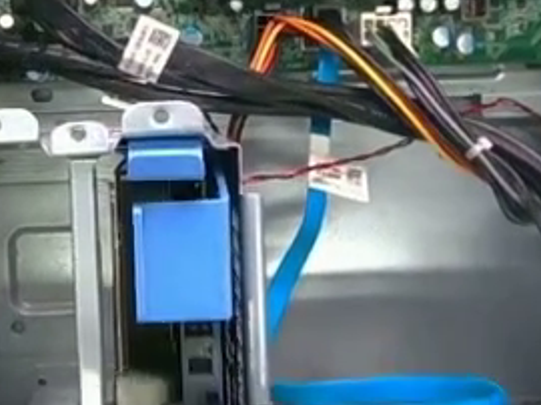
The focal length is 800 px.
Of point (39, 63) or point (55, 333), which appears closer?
point (39, 63)

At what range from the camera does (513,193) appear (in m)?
0.270

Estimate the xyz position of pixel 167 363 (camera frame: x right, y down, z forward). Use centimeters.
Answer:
(-2.4, 3.6, 18.2)

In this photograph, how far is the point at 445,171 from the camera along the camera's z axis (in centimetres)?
34.7

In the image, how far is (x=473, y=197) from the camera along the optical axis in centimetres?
35.0

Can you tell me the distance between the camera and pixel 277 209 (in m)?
0.339

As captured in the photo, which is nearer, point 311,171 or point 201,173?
point 201,173

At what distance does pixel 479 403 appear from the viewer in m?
0.203

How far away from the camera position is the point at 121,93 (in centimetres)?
25.4

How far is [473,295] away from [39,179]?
190mm

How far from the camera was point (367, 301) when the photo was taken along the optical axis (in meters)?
0.349

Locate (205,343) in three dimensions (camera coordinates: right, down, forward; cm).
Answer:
(-1.5, 3.2, 18.3)

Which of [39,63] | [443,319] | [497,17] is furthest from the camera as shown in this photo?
[443,319]

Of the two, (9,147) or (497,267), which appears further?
(497,267)

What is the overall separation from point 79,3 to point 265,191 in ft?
0.357

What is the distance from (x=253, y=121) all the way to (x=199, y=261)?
6.14 inches

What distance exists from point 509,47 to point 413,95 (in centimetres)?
7.6

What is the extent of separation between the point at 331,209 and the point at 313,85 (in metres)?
0.087

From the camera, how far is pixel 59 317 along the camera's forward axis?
1.076 ft

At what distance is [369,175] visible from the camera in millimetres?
343

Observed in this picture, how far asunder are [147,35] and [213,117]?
0.150ft

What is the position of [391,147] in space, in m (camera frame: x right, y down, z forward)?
(0.042, -0.020, 0.284)

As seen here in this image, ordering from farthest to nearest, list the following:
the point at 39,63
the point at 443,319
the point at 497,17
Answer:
1. the point at 443,319
2. the point at 497,17
3. the point at 39,63
